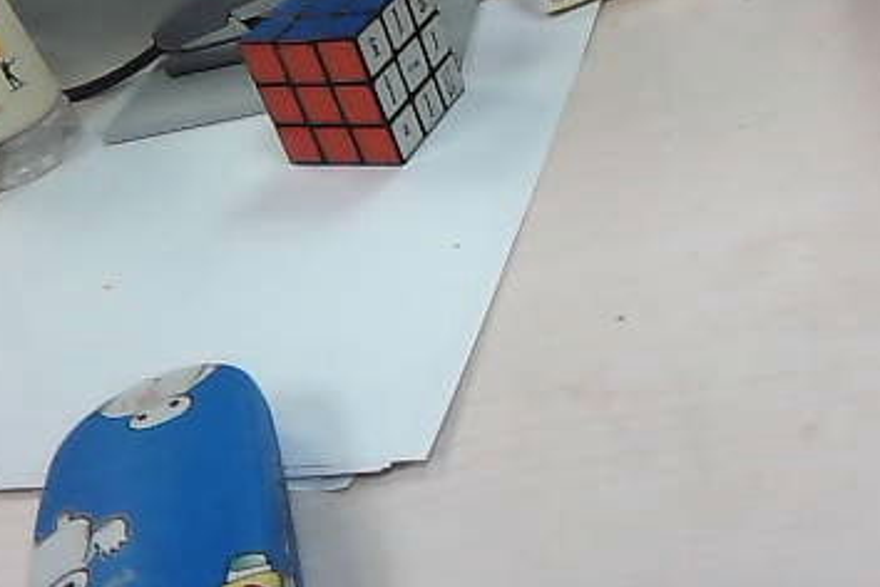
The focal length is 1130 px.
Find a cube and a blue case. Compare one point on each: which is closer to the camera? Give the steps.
Cube: at (351, 63), depth ≈ 41.8 cm
Blue case: at (165, 536), depth ≈ 25.8 cm
Compare the depths: 25.8 < 41.8
Closer to the camera: blue case
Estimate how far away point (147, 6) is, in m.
0.606
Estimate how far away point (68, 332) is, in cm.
41.2
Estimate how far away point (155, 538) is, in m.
0.258
